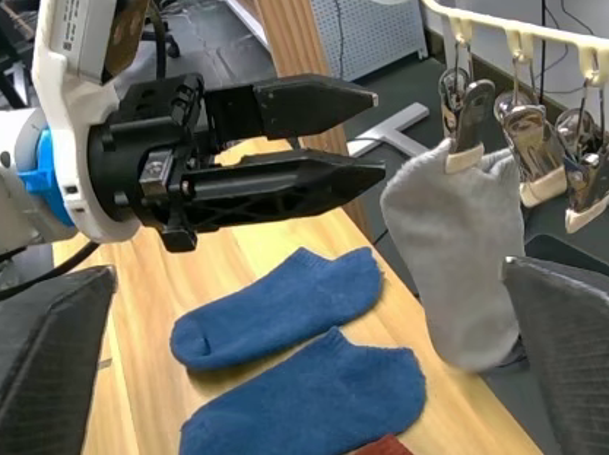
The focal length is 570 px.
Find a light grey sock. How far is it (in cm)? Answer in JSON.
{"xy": [454, 225], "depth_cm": 29.2}
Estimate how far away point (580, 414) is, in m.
0.081
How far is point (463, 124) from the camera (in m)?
0.249
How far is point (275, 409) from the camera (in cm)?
39.9
